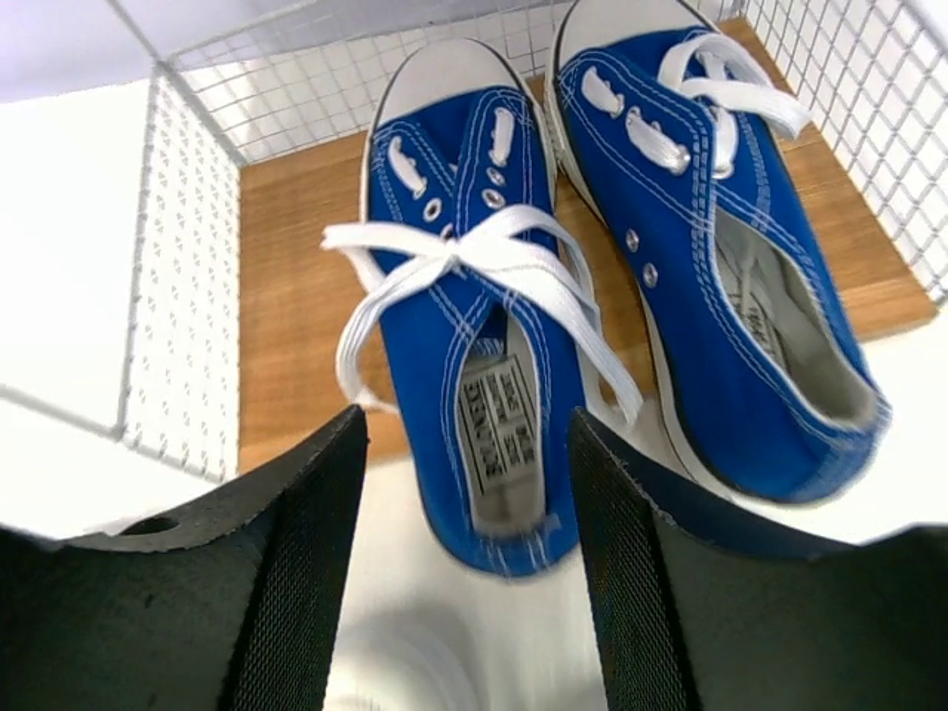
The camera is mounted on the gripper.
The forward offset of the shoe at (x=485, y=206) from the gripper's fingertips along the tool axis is 9.1 cm.
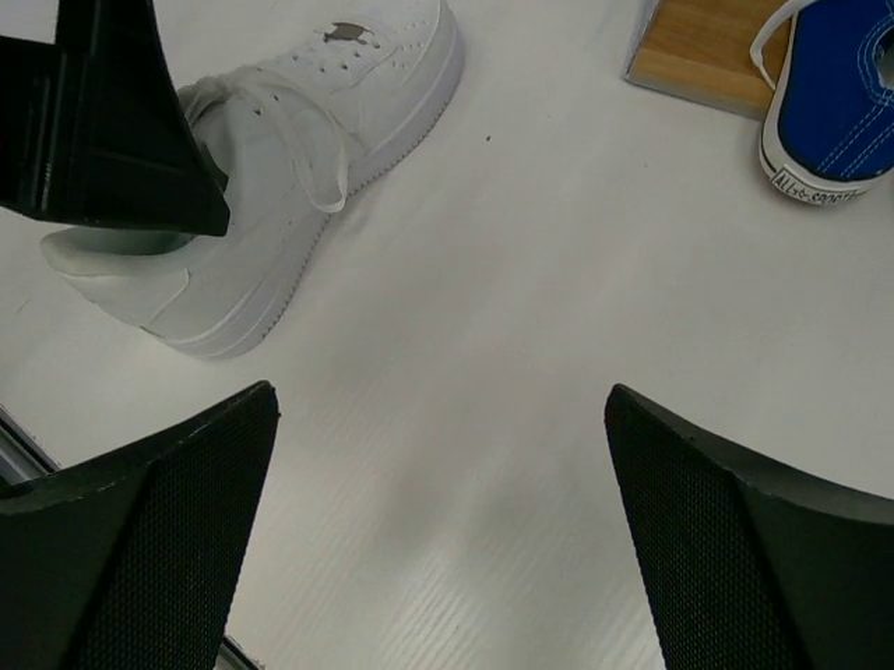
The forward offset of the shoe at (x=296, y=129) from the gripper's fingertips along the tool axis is 16.7 cm.
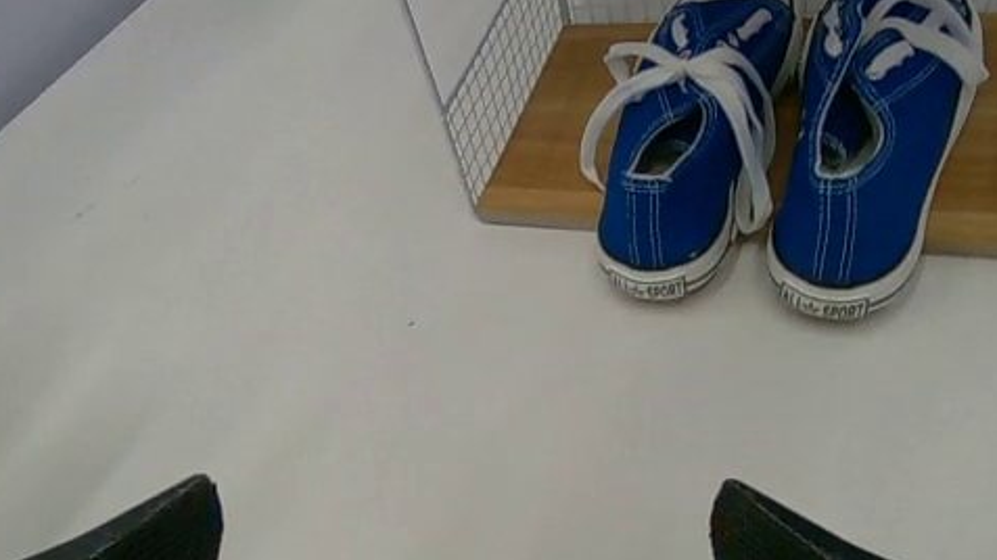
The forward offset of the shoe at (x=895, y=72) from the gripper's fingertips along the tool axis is 28.7 cm.
